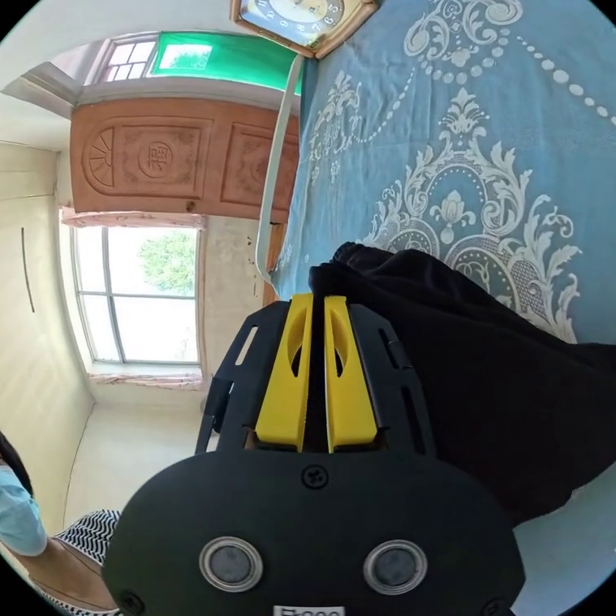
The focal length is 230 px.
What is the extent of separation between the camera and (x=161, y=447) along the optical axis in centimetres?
234.1

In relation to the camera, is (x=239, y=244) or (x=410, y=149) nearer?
(x=410, y=149)

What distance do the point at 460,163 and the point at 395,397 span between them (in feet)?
0.768

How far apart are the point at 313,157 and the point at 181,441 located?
3.475 metres

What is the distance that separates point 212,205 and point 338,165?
137.1 centimetres

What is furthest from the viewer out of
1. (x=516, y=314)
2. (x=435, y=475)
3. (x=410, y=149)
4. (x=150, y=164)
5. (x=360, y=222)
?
(x=150, y=164)

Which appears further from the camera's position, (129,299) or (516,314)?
(129,299)

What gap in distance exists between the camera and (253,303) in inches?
106.34

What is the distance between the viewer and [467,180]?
0.166m

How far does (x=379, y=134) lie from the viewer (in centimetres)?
27.9

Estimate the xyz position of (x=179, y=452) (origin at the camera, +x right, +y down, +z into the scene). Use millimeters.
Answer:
(-1698, 1903, 2384)

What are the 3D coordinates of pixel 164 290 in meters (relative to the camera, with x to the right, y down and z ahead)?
(-1.737, -0.210, 2.442)

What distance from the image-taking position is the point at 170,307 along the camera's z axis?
8.483 feet

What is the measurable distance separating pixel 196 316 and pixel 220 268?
0.681 metres

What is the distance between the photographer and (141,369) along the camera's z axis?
8.928 feet

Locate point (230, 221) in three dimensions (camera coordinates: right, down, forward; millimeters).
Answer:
(-805, -882, 2178)

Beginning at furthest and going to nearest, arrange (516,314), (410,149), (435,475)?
(410,149)
(516,314)
(435,475)

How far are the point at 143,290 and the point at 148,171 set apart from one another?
168.5 cm

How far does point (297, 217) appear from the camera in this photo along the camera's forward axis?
591 mm

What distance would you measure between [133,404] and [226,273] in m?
2.535

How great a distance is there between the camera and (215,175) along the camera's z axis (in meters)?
1.323

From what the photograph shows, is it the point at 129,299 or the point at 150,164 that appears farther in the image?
the point at 129,299

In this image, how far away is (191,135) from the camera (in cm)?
109.0
